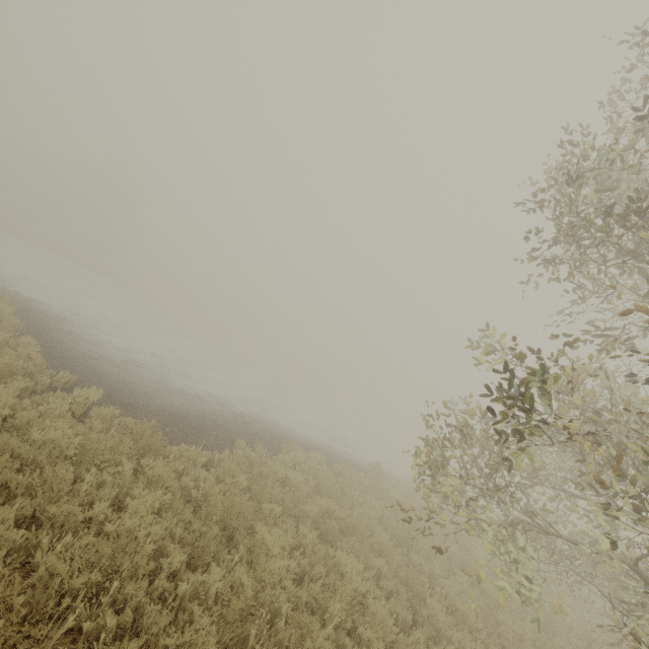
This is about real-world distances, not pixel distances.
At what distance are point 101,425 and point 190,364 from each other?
43.2 feet

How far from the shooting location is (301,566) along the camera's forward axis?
5992 mm

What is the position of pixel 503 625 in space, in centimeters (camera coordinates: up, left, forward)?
(-641, -382, 692)

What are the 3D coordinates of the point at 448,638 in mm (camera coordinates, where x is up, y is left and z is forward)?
(-5656, -2239, 5848)

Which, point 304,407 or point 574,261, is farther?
point 304,407

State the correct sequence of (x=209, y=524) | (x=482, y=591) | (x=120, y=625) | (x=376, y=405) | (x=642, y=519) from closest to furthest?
(x=120, y=625)
(x=642, y=519)
(x=209, y=524)
(x=482, y=591)
(x=376, y=405)

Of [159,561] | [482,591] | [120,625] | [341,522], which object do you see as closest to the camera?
[120,625]

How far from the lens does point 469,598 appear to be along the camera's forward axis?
7.71m

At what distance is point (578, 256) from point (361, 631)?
6577 millimetres

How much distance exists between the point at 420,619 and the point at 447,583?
6.21ft

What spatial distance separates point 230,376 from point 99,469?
16.7 meters

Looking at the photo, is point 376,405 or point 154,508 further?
point 376,405

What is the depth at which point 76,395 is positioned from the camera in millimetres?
7430

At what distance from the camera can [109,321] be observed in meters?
19.4

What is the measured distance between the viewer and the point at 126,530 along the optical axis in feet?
14.1

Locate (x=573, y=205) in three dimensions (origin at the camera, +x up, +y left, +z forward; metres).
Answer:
(1.90, -3.97, 5.18)

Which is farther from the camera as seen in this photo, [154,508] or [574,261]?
[154,508]

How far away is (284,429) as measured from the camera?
15531 mm

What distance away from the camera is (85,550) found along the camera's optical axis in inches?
156

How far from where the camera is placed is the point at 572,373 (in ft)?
12.7

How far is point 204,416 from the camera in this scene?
1172cm
